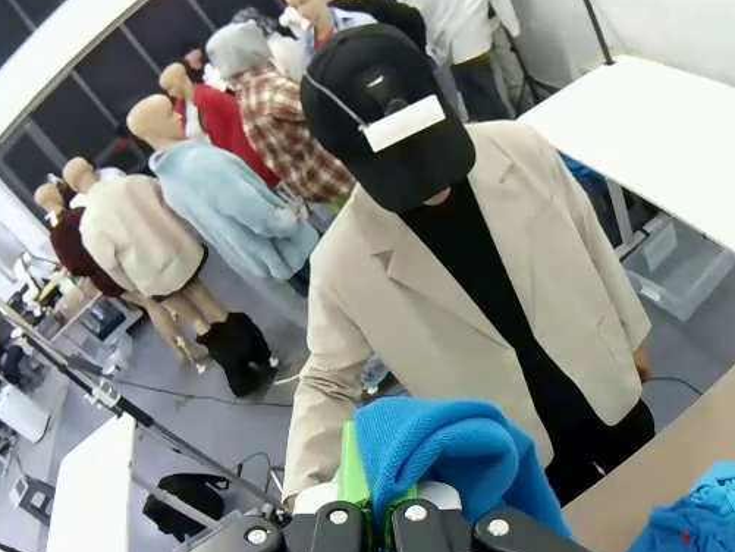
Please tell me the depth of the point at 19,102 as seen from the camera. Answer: The depth is 15.3 ft.
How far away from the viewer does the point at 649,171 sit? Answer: 3.9 ft, roughly.
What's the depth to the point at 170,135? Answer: That's 5.8 ft.
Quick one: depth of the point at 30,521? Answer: Roughly 12.1 ft.
